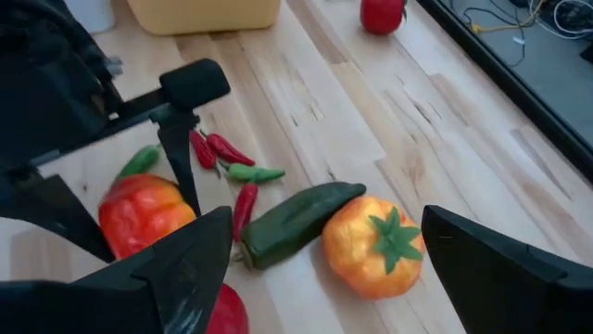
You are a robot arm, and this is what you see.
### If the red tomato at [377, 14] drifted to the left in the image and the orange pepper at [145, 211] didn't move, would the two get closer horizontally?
yes

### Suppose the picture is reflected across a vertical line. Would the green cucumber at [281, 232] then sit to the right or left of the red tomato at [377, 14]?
right

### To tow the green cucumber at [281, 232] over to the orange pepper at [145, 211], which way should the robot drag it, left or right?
left

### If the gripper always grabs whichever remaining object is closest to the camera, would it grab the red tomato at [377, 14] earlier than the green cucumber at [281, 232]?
no

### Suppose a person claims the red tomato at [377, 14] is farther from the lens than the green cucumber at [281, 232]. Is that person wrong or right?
right

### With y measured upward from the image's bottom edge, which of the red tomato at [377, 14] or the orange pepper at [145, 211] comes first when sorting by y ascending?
the orange pepper

